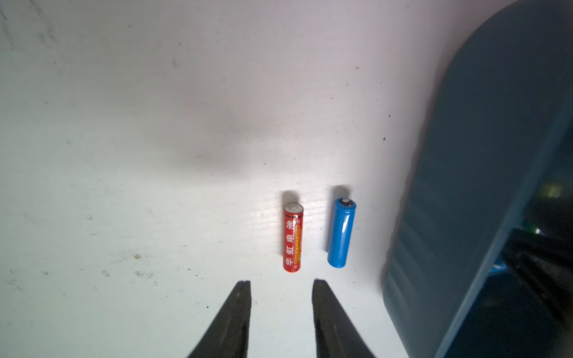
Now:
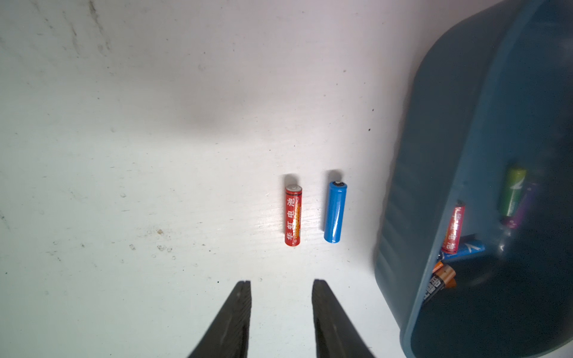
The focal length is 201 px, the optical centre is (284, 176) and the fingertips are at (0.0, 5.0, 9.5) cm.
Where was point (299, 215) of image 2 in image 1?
[300, 238]
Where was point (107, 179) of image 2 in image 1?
[68, 199]
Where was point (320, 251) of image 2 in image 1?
[323, 273]
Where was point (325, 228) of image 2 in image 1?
[329, 250]
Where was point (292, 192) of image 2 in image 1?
[292, 214]
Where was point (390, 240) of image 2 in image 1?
[403, 266]
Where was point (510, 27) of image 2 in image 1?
out of view
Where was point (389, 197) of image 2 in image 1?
[404, 215]
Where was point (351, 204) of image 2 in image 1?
[359, 223]
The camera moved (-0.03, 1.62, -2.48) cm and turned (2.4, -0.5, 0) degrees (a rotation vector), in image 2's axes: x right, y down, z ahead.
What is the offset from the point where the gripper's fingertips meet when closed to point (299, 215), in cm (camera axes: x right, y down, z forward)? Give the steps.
In image 1: (300, 238)
Lens distortion: small
Corrected for the turn = (300, 238) rotated by (-2.4, 0.5, 0) degrees = (302, 247)
Shift in y = 247 - 215 = 32 px
Pixels from centre = 247 - 176 = 71 px
Depth = (focal length * move down - pixels from centre * move ahead) / shift = (201 * 1.62 - 71 * (-2.48)) / 32 = (325.62 - (-176.08)) / 32 = 501.7 / 32 = 15.7 cm
Right of the camera = (x - centre x) * depth / focal length = (299 - 284) * 15.7 / 201 = 1.2 cm
Down from the camera = (y - centre y) * depth / focal length = (215 - 176) * 15.7 / 201 = 3.0 cm
From the fingertips = (right, down, depth) - fingertips = (1.2, 3.0, 15.7) - (0.0, 5.0, 9.5) = (1.2, -2.0, 6.2) cm
If I closed now, would that point be between the fingertips? no
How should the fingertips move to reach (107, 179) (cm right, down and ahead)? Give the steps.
In image 1: (68, 199)
Lens distortion: small
Corrected for the turn = (68, 199) rotated by (-2.4, 0.5, 0) degrees = (71, 207)
Shift in x = 71 - 107 = -36 px
Pixels from centre = 71 - 284 = -213 px
Depth = (focal length * move right - pixels from centre * move ahead) / shift = (201 * (-0.03) - (-213) * (-2.48)) / (-36) = (-6.03 - 528.24) / (-36) = -534.27 / (-36) = 14.8 cm
Right of the camera = (x - centre x) * depth / focal length = (107 - 284) * 14.8 / 201 = -13.0 cm
Down from the camera = (y - centre y) * depth / focal length = (179 - 176) * 14.8 / 201 = 0.2 cm
From the fingertips = (right, down, depth) - fingertips = (-13.0, 0.2, 14.8) - (0.0, 5.0, 9.5) = (-13.0, -4.8, 5.3) cm
If I closed now, would that point be between the fingertips? no
